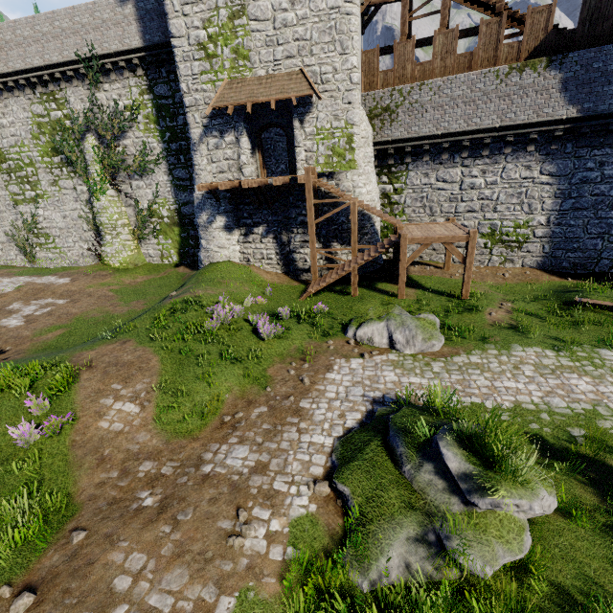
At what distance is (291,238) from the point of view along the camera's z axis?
19062 millimetres

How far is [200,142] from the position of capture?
18.0 m

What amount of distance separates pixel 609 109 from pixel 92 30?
28.5m

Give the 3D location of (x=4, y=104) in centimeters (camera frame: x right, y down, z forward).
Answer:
(-2201, -1469, 2233)

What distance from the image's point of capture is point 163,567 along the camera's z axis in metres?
5.24

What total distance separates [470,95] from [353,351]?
47.6ft

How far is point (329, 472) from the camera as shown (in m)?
7.06

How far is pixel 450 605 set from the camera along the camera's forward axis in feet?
15.2

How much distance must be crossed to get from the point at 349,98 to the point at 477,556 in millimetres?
18363

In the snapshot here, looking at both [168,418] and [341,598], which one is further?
[168,418]

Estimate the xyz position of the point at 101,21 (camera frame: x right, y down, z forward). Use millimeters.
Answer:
(-12516, -17359, 18672)

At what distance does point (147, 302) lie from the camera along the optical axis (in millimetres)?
18750

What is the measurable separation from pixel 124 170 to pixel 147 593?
81.8 feet

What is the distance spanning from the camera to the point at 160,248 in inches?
970

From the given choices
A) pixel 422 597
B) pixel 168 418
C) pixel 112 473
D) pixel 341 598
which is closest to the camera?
pixel 422 597

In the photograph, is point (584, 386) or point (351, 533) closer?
point (351, 533)

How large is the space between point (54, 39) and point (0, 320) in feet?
59.1

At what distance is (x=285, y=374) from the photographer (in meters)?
10.8

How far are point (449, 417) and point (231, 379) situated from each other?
6653 mm

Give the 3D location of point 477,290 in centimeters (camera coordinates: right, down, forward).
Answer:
(886, -82, 1588)

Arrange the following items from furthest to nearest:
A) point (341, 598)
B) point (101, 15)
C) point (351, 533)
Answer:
1. point (101, 15)
2. point (351, 533)
3. point (341, 598)

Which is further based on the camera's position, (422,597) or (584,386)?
(584,386)

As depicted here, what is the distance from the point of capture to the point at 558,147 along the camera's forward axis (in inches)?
595
